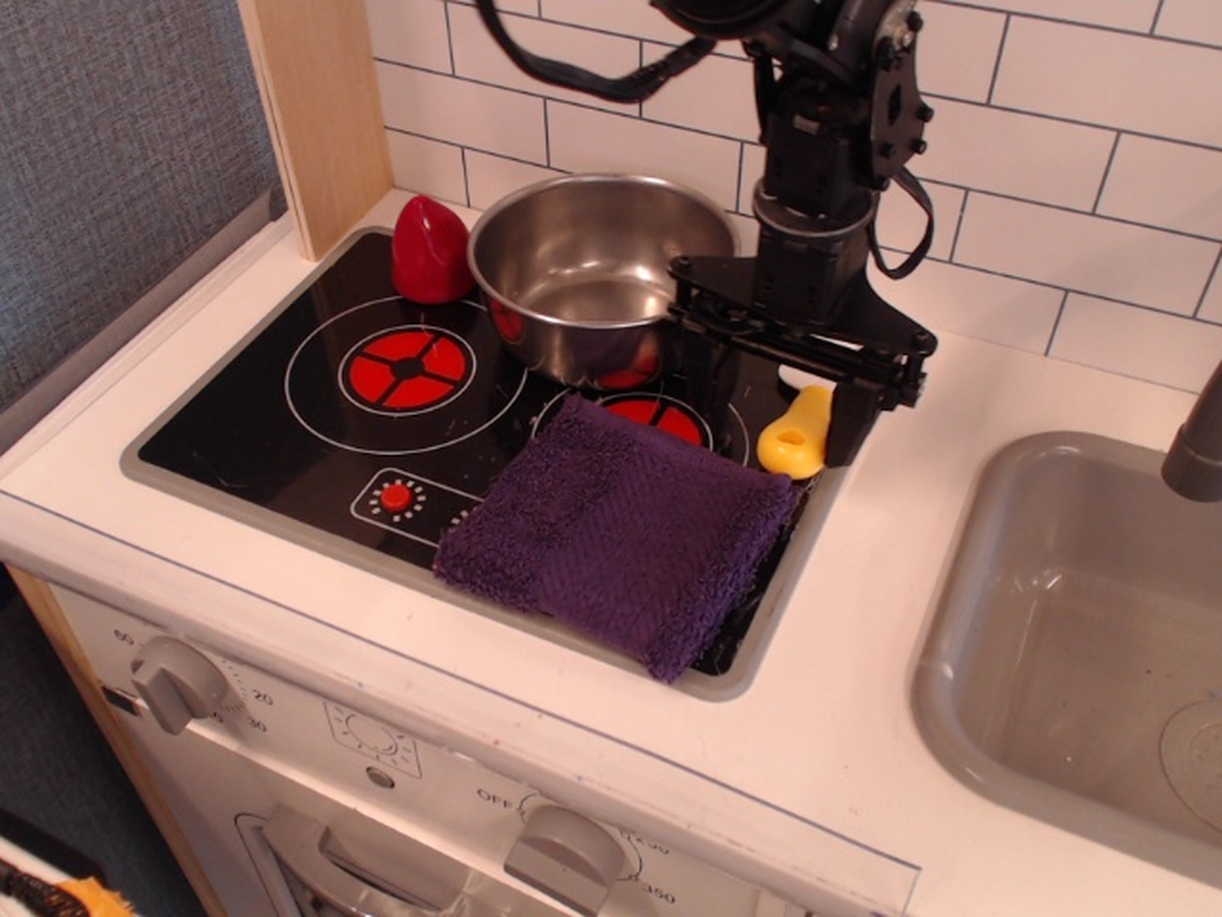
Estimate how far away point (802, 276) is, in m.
0.402
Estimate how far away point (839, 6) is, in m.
0.312
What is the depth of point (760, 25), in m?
0.277
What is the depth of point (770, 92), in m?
0.375
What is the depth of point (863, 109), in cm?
36.6
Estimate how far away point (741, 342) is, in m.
0.446
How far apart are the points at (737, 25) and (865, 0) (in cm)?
5.6
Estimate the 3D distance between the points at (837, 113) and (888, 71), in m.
0.028
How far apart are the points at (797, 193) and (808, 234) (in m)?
0.014
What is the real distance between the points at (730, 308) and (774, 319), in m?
0.035
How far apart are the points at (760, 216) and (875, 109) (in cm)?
5.6
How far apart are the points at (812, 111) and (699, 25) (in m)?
0.090
